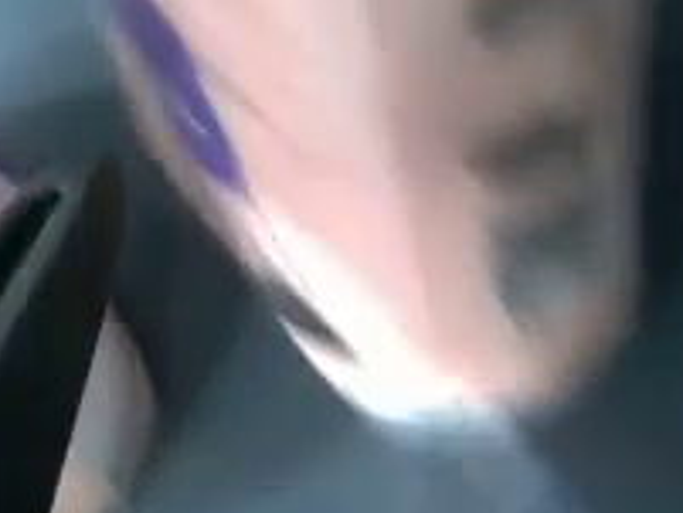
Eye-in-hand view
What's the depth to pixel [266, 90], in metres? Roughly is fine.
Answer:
0.18 m or so.
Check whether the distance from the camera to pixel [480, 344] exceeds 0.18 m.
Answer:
Yes.
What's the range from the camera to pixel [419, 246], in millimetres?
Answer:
That's 205 mm.
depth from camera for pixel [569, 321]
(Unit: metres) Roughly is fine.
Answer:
About 0.24 m from the camera.
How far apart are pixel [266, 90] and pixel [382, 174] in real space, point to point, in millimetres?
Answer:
They're about 24 mm apart.
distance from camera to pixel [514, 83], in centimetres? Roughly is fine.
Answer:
It's 18 cm away.
